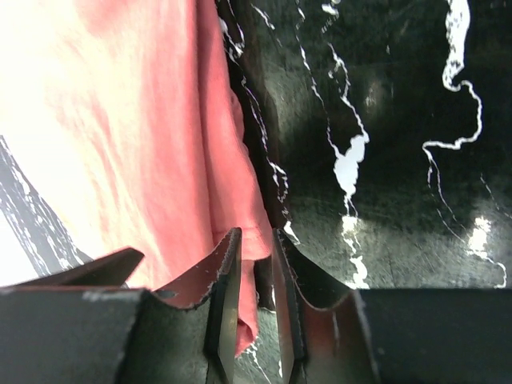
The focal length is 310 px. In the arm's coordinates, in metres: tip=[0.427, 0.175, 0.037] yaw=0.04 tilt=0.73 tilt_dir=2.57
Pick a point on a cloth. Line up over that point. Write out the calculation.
Cloth: pixel (122, 123)
Where the gripper would land: (284, 213)
Error right in the image ≈ -0.090 m
Error up in the image ≈ 0.042 m
Image right, in the arm's axes = (cos(yaw), sin(yaw)) = (cos(0.04), sin(0.04)) = (0.999, 0.040)
Image up, in the arm's axes = (-sin(yaw), cos(yaw)) = (-0.040, 0.999)
Move = error right × image right + error up × image up = -0.090 × (0.999, 0.040) + 0.042 × (-0.040, 0.999) = (-0.092, 0.038) m
Goal = tip + move = (0.427, 0.175) + (-0.092, 0.038) = (0.335, 0.213) m
Length of the move = √((-0.092)² + 0.038²) = 0.100 m
Lined up to begin with (within 0.02 m)? 0.100 ≥ 0.02, so no
